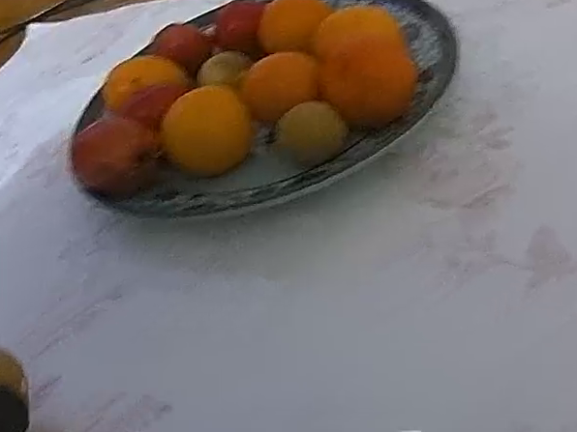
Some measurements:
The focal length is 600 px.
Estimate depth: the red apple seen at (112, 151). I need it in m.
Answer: 0.208 m
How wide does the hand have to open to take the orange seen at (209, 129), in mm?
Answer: 34 mm
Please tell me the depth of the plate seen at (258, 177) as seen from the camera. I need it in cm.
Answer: 22.2 cm
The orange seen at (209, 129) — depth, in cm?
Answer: 21.1 cm
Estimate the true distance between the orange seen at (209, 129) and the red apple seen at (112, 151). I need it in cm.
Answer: 3.7 cm
